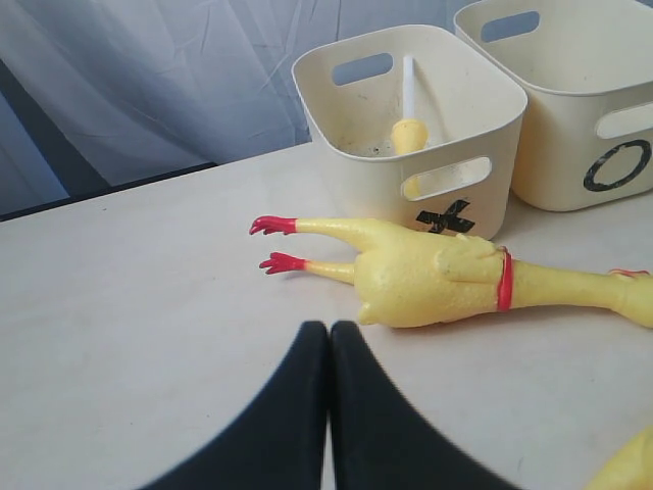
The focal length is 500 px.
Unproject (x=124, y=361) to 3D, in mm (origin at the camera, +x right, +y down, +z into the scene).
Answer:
(-185, 129, 467)

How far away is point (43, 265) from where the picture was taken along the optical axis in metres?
0.587

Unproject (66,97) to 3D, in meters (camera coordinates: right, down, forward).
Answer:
(-0.435, -0.209, 0.854)

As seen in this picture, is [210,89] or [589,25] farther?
[210,89]

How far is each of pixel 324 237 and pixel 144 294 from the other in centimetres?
19.9

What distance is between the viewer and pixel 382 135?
65.8 centimetres

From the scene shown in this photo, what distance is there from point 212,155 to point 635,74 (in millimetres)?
682

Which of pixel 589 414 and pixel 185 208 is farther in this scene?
pixel 185 208

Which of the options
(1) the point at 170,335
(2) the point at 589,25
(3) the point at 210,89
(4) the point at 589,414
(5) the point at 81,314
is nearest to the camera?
(4) the point at 589,414

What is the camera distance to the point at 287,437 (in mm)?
70

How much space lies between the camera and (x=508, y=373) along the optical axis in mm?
400

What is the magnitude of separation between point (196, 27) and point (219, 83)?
0.092 meters

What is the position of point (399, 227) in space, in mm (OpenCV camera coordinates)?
(62, 5, 423)

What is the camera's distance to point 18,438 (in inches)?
16.74

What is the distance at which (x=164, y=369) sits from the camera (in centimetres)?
45.4

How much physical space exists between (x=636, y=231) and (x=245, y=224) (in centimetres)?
40.4

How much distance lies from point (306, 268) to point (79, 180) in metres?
0.726

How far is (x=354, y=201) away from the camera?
17.55 inches

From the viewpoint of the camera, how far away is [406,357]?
0.423 meters

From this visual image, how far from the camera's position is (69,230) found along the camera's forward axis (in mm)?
630

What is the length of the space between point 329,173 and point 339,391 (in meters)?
0.420

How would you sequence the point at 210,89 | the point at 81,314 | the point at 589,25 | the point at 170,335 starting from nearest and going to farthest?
the point at 170,335 → the point at 81,314 → the point at 589,25 → the point at 210,89

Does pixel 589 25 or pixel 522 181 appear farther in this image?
pixel 589 25
